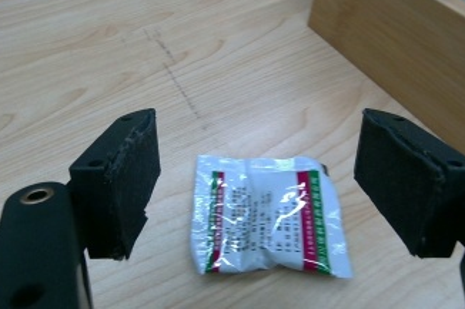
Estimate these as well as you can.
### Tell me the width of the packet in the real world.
0.079 m.

